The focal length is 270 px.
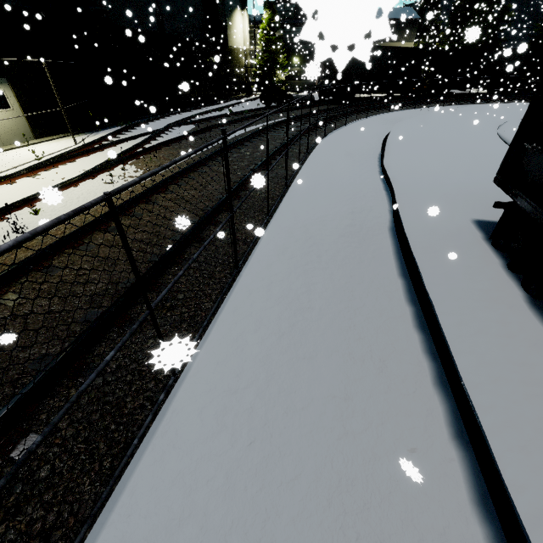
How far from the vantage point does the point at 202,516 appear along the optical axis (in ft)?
6.83

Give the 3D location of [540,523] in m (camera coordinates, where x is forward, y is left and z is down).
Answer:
(1.94, -1.92, 1.80)

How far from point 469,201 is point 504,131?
11.3 m

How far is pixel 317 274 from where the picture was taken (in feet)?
15.3

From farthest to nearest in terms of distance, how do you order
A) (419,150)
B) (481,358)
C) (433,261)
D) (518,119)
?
(518,119), (419,150), (433,261), (481,358)

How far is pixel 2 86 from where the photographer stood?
465 inches

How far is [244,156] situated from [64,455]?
997 cm

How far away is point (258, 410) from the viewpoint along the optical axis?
2.73 metres

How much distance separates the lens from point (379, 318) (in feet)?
13.8

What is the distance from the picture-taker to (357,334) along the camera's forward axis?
390 cm

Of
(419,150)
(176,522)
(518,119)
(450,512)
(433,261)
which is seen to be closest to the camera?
(176,522)

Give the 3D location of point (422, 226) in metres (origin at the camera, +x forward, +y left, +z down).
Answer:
(5.66, -3.14, -0.95)

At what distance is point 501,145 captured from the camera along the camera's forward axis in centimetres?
1149

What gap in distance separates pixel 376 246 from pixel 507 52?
5.47 m

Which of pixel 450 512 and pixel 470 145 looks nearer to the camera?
pixel 450 512

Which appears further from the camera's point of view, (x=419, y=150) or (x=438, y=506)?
(x=419, y=150)

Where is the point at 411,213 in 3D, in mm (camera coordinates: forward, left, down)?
(6148, -3161, -1316)

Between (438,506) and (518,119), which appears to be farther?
(518,119)

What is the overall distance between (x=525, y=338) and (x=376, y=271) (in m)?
2.33

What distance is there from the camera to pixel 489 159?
970cm

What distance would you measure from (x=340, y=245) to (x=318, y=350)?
2813 mm

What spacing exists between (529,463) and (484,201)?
251 inches

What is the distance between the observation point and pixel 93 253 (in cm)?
488
